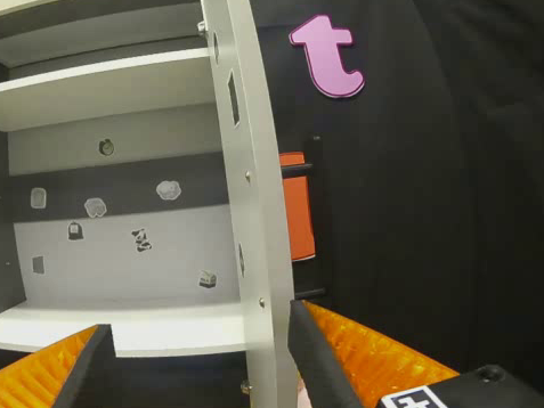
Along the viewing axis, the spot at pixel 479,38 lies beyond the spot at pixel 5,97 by 38.6 cm.
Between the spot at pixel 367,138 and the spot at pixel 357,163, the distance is 8.1 cm.
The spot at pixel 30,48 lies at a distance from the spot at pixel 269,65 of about 60.5 cm.
